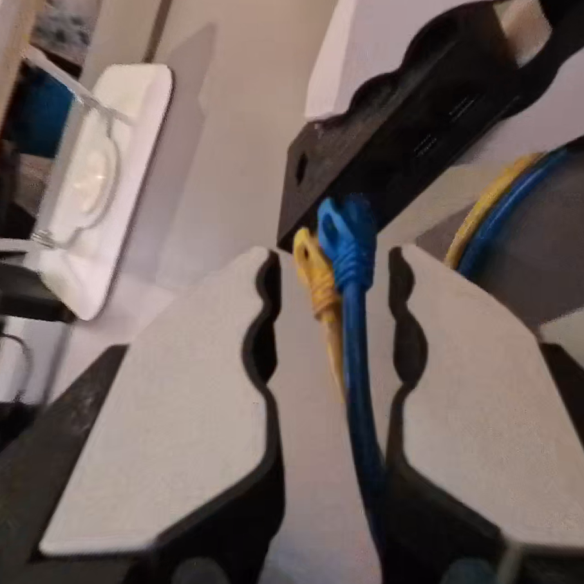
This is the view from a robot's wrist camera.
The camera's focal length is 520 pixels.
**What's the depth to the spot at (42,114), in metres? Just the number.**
2.173

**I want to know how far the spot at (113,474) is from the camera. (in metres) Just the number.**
0.073

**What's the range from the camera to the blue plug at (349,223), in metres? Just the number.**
0.143

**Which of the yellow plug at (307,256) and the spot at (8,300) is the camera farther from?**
spot at (8,300)

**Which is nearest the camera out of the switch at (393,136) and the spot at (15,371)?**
switch at (393,136)

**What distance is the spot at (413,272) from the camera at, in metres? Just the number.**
0.110

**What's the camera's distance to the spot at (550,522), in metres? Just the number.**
0.061

